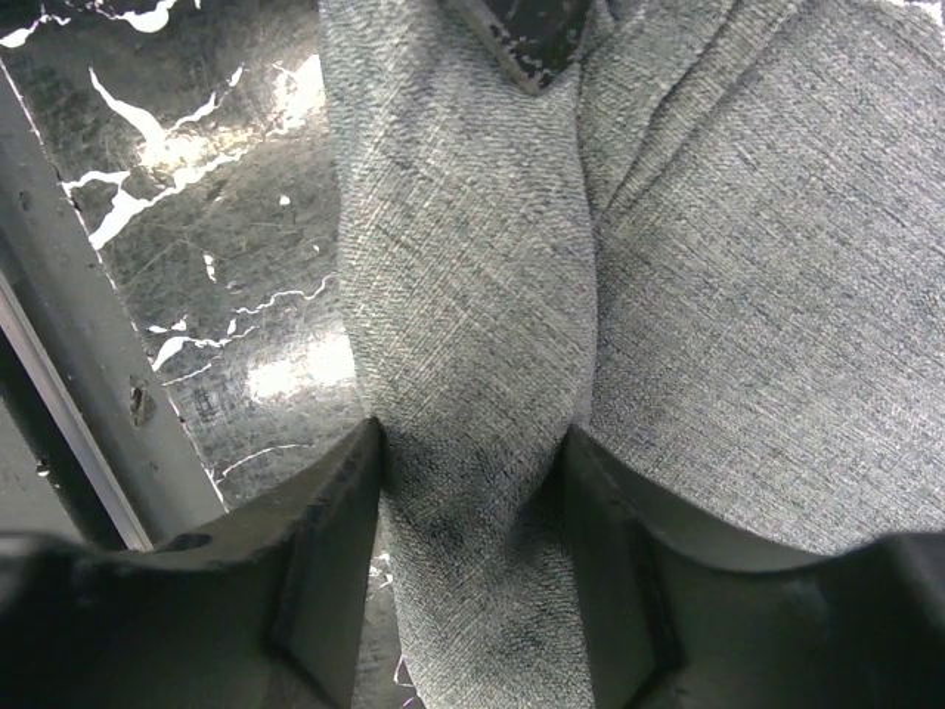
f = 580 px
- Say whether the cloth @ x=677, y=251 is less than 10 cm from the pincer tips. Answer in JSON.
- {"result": true}
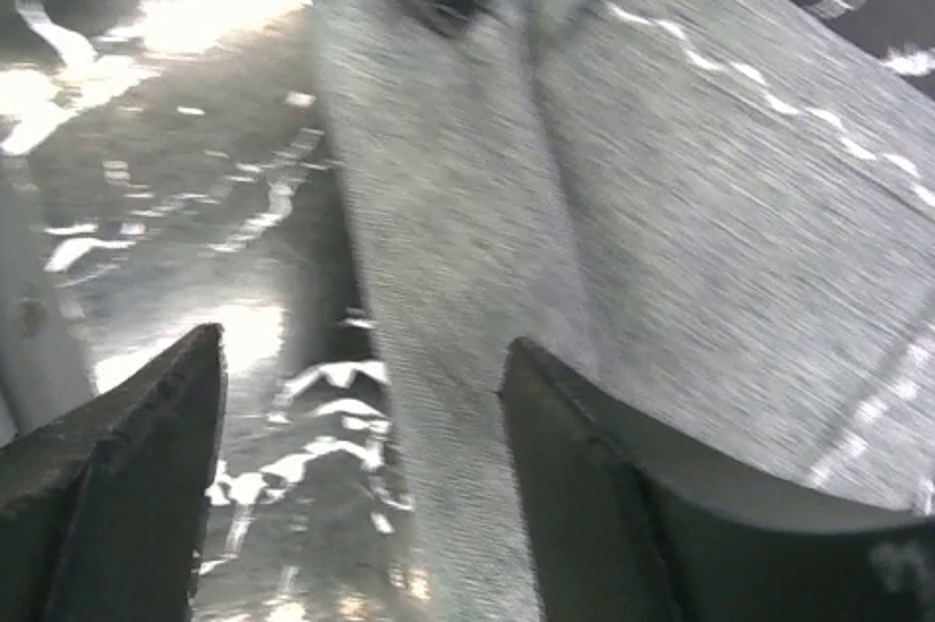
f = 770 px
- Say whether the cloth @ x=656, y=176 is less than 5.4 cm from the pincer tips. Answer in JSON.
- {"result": false}
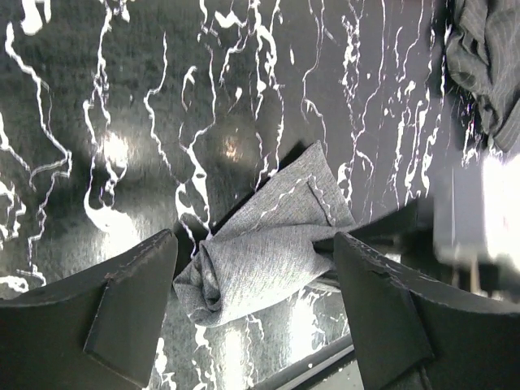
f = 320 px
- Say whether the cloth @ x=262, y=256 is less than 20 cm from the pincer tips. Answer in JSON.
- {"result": true}
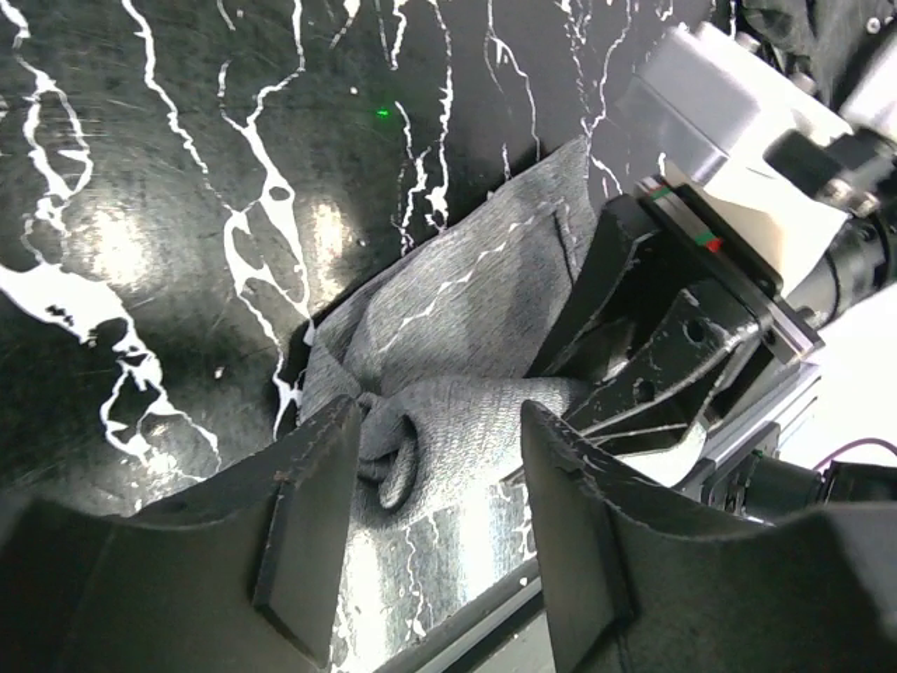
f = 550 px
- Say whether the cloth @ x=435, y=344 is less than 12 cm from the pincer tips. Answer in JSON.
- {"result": true}
